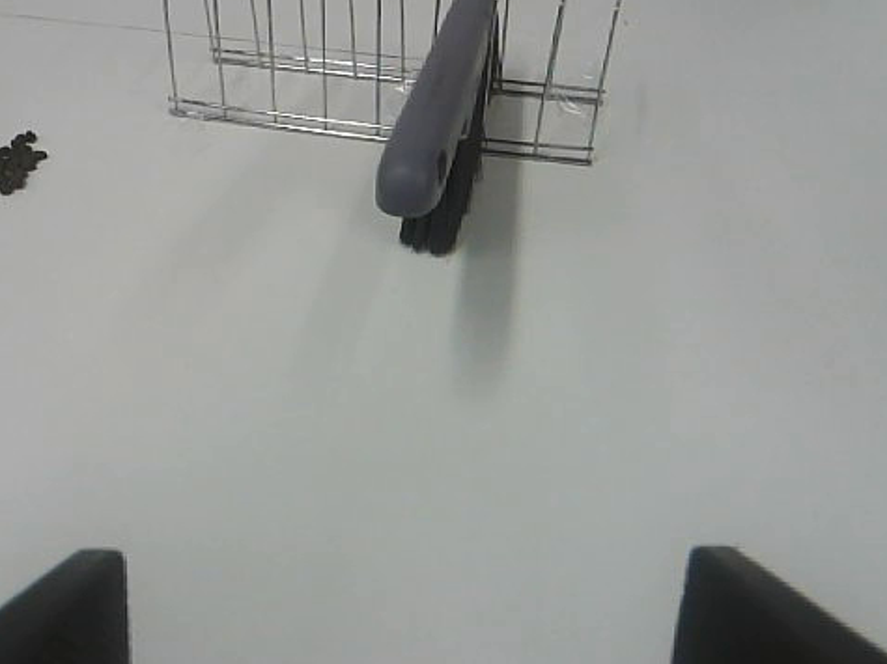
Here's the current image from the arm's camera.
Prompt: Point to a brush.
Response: x=439, y=96

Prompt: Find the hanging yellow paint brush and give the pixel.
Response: hanging yellow paint brush not found

